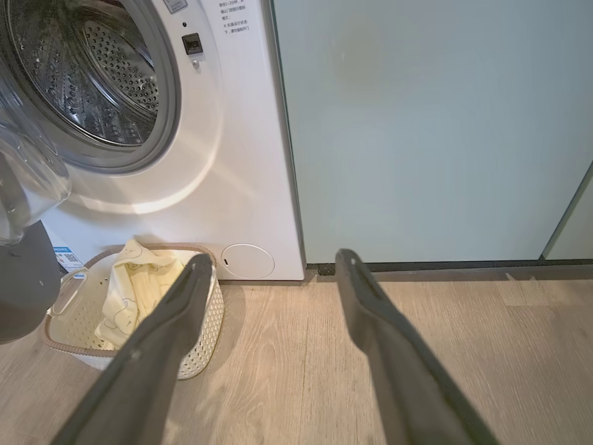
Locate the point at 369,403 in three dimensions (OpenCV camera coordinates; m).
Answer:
(0.117, 0.293, 0.494)

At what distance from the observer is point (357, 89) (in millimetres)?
385

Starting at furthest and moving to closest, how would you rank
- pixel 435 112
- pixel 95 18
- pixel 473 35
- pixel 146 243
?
pixel 146 243, pixel 95 18, pixel 435 112, pixel 473 35

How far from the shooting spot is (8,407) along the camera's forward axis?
540mm

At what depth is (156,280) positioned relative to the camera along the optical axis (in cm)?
58.3

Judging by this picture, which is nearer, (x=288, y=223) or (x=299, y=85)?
(x=299, y=85)

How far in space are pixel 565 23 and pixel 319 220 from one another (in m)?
0.391

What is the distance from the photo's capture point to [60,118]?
49.5 centimetres

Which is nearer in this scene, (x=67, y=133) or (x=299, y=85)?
(x=299, y=85)

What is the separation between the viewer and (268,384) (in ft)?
1.729

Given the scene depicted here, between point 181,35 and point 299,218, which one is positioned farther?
point 299,218

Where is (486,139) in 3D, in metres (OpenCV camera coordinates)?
(0.256, -0.111, 0.419)

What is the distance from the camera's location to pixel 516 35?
0.337 meters

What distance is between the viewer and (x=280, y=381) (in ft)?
1.741

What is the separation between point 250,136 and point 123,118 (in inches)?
11.49

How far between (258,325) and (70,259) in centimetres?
49.2

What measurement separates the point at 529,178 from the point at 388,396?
0.507 meters

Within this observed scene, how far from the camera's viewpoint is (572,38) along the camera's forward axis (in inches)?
13.13

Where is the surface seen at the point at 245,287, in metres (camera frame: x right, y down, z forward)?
(-0.117, 0.151, 0.694)

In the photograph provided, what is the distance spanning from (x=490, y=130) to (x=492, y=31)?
0.123 meters

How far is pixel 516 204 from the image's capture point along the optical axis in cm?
48.5

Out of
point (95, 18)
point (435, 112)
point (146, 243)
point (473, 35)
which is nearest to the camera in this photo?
point (473, 35)

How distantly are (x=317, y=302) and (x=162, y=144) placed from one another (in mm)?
432
